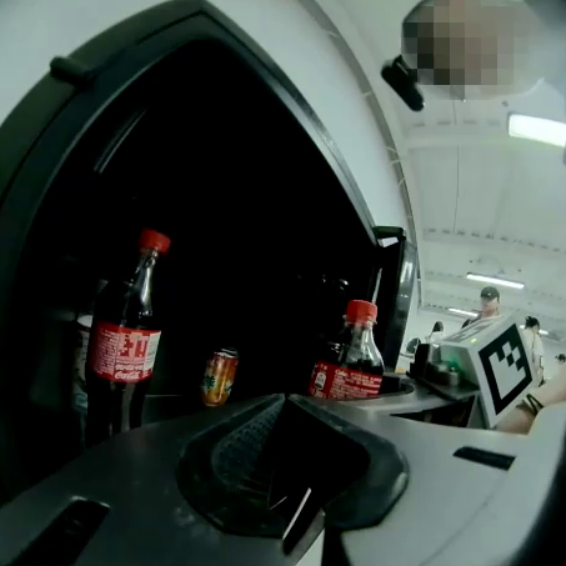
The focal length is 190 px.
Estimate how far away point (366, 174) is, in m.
1.128
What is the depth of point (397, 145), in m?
1.237
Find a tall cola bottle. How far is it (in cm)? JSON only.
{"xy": [121, 342], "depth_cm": 11.4}
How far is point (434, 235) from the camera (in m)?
2.426
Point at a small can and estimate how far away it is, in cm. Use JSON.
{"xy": [218, 377], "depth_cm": 32.8}
